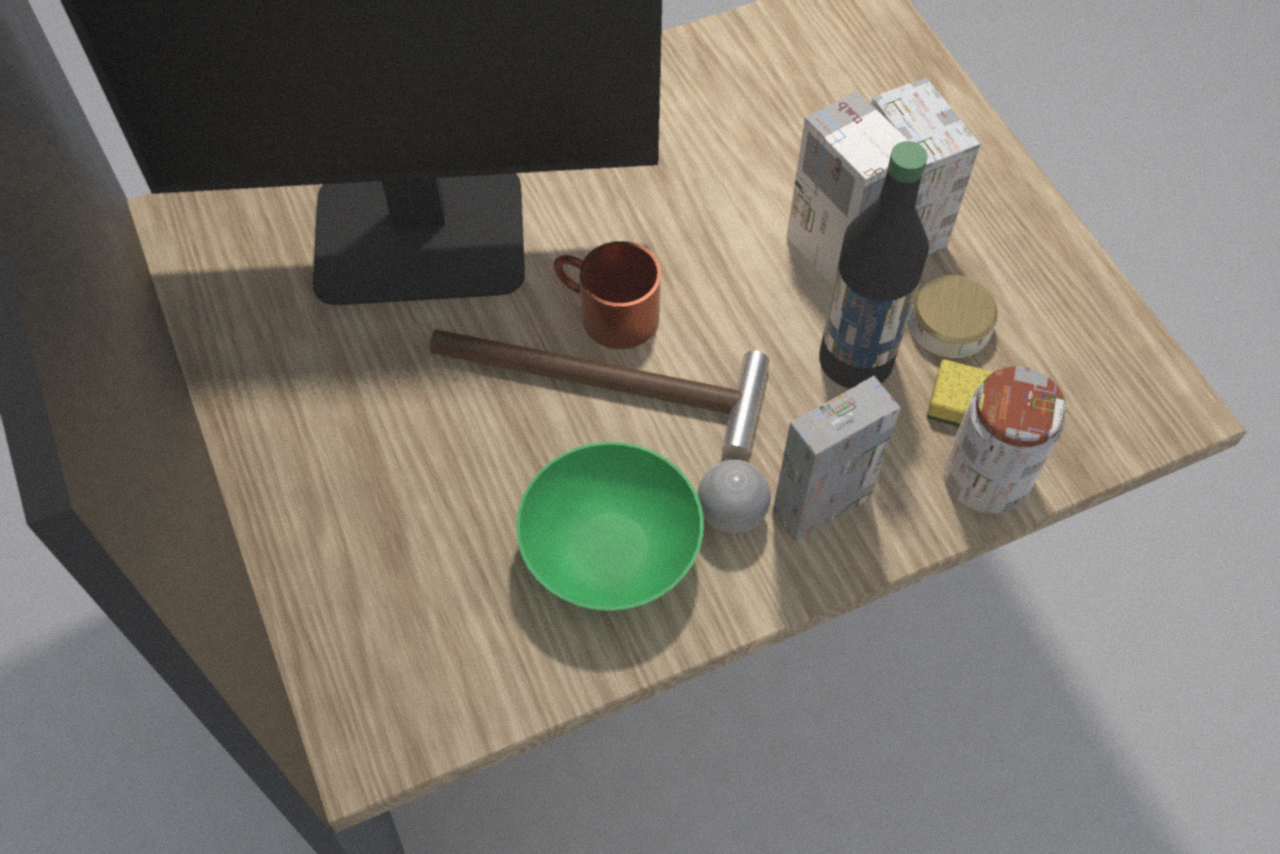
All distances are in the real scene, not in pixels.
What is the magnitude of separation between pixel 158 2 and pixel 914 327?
2.504 feet

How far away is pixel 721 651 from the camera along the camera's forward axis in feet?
3.906

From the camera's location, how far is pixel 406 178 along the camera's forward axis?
52.73 inches

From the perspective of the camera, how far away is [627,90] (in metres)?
1.257

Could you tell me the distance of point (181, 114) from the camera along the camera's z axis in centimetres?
123.9

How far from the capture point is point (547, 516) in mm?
1235

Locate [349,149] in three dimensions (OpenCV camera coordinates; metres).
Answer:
(-0.282, -0.270, 1.297)

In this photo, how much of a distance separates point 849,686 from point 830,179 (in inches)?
38.50

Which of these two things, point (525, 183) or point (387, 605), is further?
point (525, 183)

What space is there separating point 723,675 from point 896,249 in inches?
40.54

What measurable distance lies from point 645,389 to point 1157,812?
3.728 feet

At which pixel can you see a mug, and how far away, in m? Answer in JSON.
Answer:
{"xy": [620, 284], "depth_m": 1.387}

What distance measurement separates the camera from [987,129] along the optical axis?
150.7cm

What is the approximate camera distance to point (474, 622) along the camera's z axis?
1203 mm

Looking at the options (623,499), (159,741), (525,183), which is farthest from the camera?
(159,741)

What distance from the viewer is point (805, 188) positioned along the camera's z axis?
1340 millimetres

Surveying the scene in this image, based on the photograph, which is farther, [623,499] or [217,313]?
[217,313]

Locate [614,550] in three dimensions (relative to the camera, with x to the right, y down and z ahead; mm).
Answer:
(-24, 114, 1236)

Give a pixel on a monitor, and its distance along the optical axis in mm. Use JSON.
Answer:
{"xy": [383, 118], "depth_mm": 1264}
